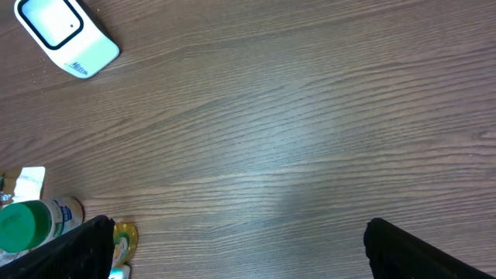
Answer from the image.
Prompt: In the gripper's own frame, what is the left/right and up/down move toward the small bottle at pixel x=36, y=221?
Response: Left by 0.285 m and down by 0.171 m

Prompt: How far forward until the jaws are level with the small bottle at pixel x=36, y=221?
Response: 0.186 m

